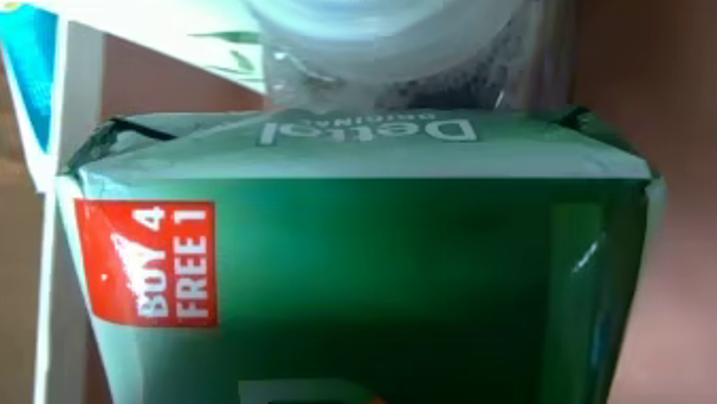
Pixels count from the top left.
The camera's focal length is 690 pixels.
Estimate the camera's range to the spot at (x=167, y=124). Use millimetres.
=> 76
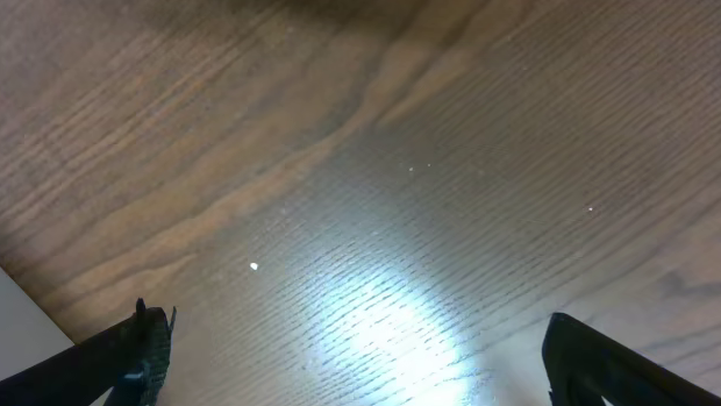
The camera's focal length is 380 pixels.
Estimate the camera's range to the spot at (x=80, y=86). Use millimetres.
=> 213
